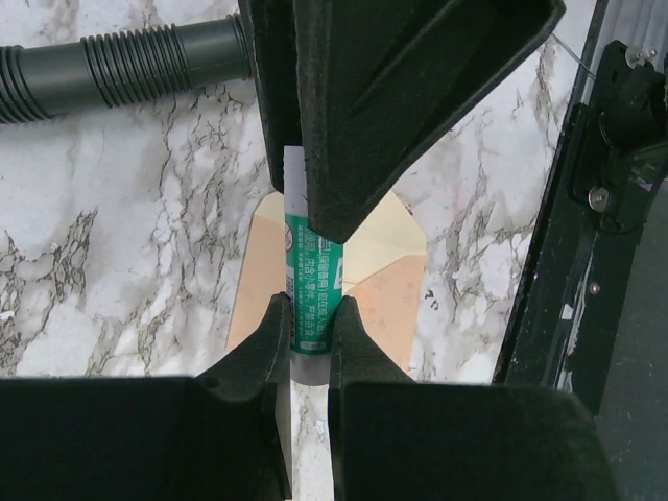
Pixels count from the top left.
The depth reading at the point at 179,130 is 12.7 inches.
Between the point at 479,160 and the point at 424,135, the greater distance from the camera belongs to the point at 479,160.
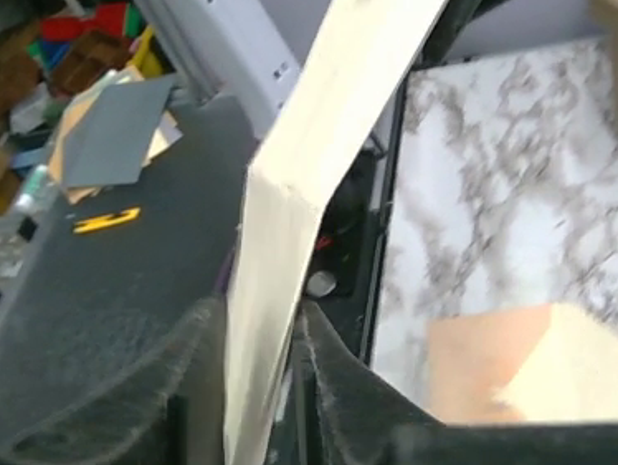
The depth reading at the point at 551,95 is 28.7 inches.
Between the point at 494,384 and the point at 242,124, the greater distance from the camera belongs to the point at 242,124.
